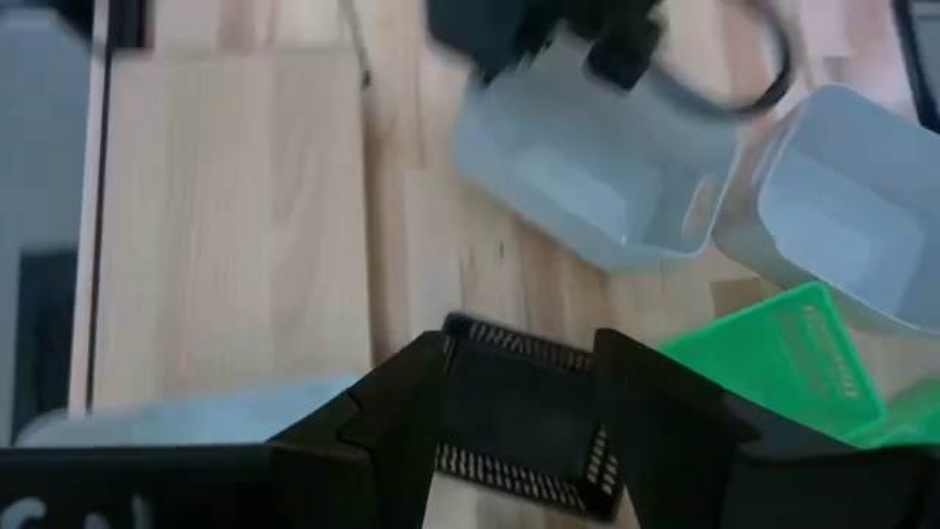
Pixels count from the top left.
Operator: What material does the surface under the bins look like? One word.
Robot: Wood
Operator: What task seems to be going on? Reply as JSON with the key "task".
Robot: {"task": "handling or sorting plastic baskets and bins on a table"}
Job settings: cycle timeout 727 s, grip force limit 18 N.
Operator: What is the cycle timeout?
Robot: The cycle timeout is 727 s.
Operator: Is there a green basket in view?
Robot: Yes, there is a green basket on the right side.
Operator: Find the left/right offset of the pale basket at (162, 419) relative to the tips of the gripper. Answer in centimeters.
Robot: 23.7 left
